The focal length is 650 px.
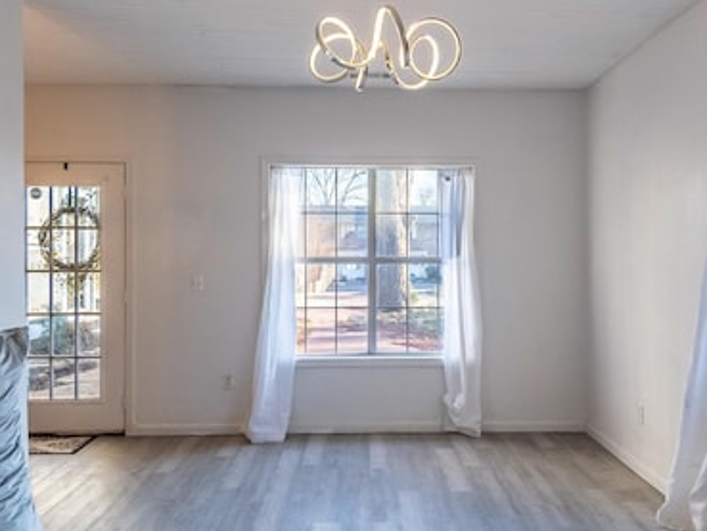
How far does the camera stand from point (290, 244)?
190 inches

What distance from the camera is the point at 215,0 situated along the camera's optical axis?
3269mm

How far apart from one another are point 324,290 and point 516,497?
7.24ft

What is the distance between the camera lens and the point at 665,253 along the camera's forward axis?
139 inches

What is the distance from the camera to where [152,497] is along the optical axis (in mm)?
3649

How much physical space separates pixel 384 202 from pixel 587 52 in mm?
1832

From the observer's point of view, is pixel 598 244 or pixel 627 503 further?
pixel 598 244

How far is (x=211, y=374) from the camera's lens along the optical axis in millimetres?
4905

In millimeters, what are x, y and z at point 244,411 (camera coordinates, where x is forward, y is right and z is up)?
(4889, -804, -1081)

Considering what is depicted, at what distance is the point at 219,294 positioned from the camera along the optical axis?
4.91 metres

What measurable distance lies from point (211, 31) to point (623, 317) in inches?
122

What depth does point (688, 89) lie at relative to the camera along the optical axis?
10.6 feet

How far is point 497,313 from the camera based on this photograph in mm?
4909

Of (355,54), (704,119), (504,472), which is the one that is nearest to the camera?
(355,54)

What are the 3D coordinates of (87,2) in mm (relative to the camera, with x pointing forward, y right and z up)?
(3315, -1321, 1308)

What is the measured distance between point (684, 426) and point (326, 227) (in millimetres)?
2938

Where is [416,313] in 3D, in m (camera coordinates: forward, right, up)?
(5.09, 0.50, -0.38)

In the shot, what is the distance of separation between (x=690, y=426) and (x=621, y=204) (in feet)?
5.48

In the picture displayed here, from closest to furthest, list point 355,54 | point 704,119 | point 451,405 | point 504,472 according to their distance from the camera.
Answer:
1. point 355,54
2. point 704,119
3. point 504,472
4. point 451,405

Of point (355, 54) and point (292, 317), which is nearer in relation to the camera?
point (355, 54)

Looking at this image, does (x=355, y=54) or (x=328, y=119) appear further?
(x=328, y=119)

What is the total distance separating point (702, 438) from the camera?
295 cm

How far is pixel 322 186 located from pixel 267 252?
0.68 metres
